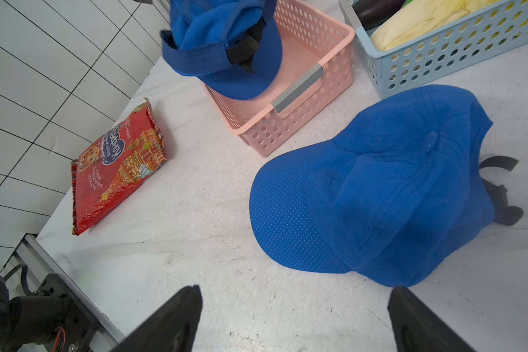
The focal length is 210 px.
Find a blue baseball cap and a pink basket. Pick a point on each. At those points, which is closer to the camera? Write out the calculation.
Blue baseball cap: pixel (371, 202), depth ≈ 18.3 cm
Pink basket: pixel (314, 77), depth ≈ 28.0 cm
Compare the depths: 18.3 < 28.0
Closer to the camera: blue baseball cap
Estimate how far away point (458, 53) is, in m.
0.270
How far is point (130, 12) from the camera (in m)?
0.624
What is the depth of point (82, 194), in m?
0.447
